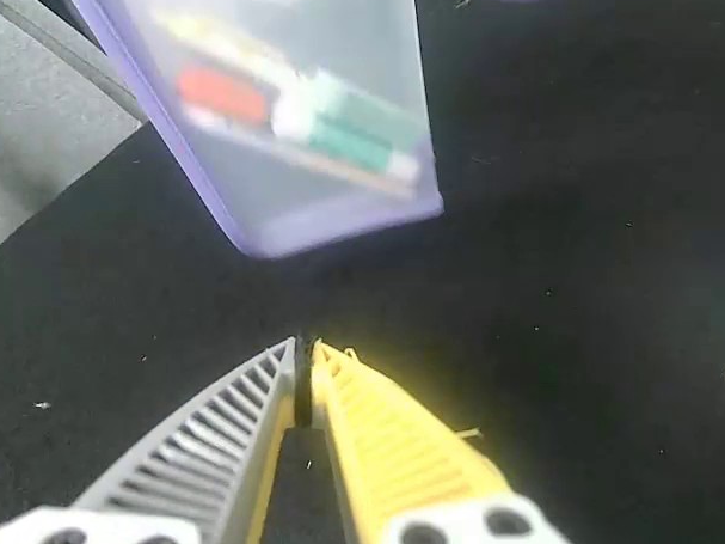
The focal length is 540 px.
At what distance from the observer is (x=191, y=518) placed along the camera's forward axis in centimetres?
7.9

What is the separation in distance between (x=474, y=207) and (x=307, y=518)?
0.714 feet

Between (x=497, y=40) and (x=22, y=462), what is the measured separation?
19.11 inches

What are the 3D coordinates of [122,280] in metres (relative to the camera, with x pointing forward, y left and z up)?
(0.431, 0.191, -0.007)

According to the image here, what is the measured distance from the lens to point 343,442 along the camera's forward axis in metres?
0.10

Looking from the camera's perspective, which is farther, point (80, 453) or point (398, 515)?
point (80, 453)

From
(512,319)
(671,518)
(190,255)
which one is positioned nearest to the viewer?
(671,518)

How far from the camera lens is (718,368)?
0.872 feet

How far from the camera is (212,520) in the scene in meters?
0.08

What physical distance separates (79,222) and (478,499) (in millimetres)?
489

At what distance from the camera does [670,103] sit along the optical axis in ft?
1.21

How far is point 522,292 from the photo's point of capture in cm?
32.1

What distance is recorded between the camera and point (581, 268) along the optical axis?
1.045ft

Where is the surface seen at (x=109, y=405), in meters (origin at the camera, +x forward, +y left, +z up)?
(0.368, 0.171, -0.090)

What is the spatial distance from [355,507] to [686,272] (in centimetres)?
27.6

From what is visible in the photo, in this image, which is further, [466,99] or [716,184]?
[466,99]

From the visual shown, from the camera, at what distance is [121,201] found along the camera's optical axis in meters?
0.48

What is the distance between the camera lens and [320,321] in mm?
349

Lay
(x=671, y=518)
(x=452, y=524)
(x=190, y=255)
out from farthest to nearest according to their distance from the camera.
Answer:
(x=190, y=255) > (x=671, y=518) > (x=452, y=524)

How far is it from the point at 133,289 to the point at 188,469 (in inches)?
14.43

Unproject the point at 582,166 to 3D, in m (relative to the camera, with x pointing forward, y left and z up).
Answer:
(0.362, -0.145, 0.070)

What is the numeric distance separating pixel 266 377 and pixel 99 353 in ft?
1.09

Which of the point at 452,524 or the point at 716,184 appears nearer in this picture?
the point at 452,524
